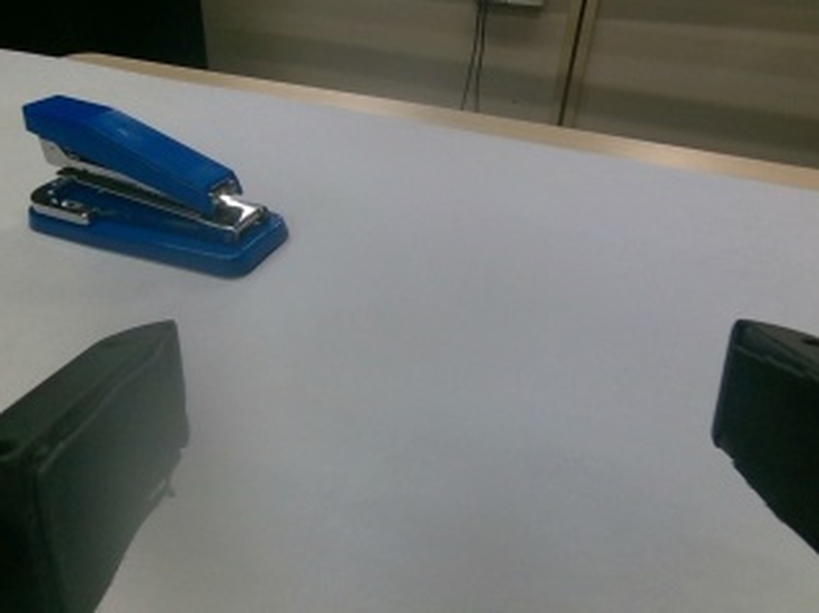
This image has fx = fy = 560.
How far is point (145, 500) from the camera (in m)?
0.077
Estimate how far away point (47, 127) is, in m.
0.266
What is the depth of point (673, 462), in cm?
18.0
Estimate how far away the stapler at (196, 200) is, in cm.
29.5
